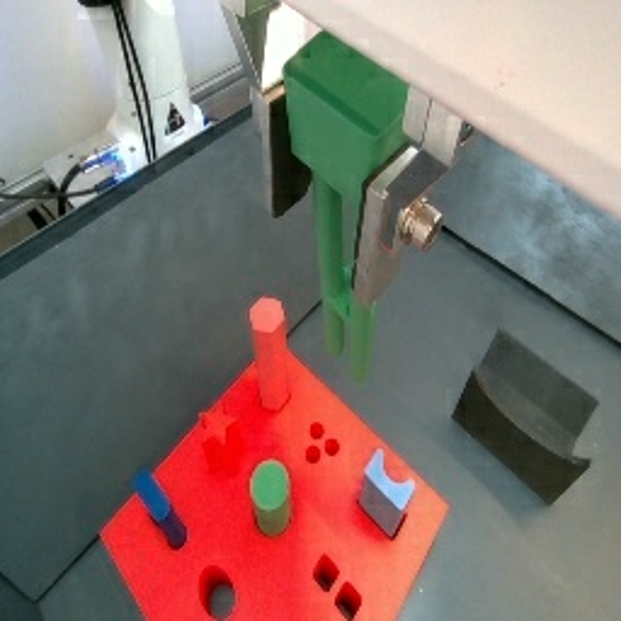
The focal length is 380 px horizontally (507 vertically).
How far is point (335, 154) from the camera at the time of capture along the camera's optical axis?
13.0 centimetres

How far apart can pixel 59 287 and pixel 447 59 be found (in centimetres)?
40.5

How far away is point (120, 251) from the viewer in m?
0.403

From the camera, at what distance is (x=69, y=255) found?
1.241 ft

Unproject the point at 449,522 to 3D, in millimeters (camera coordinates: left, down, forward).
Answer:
(-154, 166, 397)

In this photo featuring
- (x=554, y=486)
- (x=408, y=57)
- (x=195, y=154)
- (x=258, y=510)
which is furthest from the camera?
(x=195, y=154)

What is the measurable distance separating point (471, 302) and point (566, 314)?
0.133 m

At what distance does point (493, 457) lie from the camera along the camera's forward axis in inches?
17.04

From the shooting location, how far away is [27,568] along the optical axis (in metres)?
0.353

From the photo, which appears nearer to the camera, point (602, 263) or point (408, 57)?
point (408, 57)

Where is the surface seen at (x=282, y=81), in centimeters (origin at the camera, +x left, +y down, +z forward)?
(0.7, -6.0, 13.0)

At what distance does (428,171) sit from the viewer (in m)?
0.114

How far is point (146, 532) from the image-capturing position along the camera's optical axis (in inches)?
13.53

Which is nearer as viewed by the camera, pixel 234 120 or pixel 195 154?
pixel 195 154

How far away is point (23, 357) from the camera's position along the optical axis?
1.164 ft

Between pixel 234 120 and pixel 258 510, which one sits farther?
pixel 234 120

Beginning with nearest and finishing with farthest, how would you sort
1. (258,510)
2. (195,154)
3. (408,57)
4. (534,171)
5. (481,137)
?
1. (408,57)
2. (258,510)
3. (195,154)
4. (534,171)
5. (481,137)

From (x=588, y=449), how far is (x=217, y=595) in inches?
16.85

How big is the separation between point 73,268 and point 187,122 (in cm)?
29.6

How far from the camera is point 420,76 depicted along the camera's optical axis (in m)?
0.074

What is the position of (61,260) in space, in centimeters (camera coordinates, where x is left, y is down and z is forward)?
(24.0, -3.9, 37.4)

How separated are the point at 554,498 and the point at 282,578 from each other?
292 mm

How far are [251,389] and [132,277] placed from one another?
157mm
